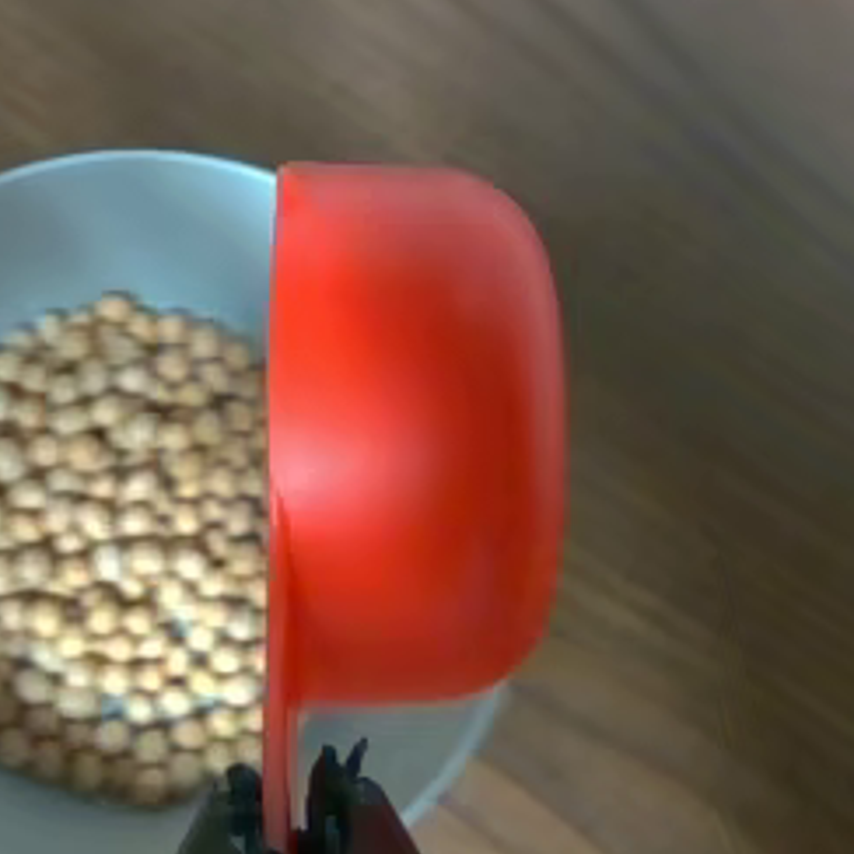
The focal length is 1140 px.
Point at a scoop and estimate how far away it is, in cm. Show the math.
Position in the image: (414, 295)
Endpoints: (269, 501), (560, 504)
Apparent size = sqrt((560 - 269)^2 + (504 - 501)^2) = 291 px
Actual size ≈ 2.6 cm
Depth = focal length * actual size / apparent size = 1140 * 2.6 / 291 = 10.2 cm
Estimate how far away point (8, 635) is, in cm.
20.0
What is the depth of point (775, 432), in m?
0.290
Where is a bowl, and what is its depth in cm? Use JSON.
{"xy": [148, 222], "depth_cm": 19.2}
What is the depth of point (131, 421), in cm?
20.5
